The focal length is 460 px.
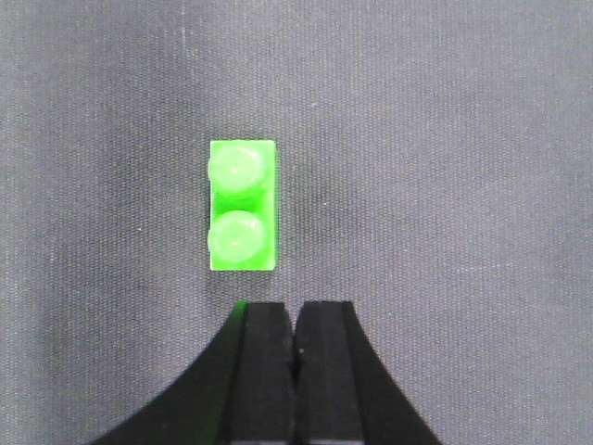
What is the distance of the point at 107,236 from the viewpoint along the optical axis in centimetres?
25.1

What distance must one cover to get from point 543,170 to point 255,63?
0.163 m

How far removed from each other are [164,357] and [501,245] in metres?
0.189

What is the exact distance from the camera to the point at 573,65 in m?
0.244

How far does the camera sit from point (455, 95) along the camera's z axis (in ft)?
0.804

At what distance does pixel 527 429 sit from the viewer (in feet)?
0.782

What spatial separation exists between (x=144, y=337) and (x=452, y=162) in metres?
0.190

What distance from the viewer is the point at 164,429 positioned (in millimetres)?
67

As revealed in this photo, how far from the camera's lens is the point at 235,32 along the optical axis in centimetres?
25.0

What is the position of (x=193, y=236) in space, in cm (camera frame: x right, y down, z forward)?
(-5.1, 1.9, 25.0)

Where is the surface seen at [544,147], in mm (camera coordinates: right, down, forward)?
(136, -29, 243)

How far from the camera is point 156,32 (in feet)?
0.825

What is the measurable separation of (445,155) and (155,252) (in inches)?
6.48

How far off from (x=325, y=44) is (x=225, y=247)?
0.124 metres

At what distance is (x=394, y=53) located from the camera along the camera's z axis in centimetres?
24.6

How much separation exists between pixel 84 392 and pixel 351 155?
0.192m

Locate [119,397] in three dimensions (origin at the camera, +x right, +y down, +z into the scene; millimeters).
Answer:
(-89, 104, 247)

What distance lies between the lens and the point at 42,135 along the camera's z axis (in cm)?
25.3
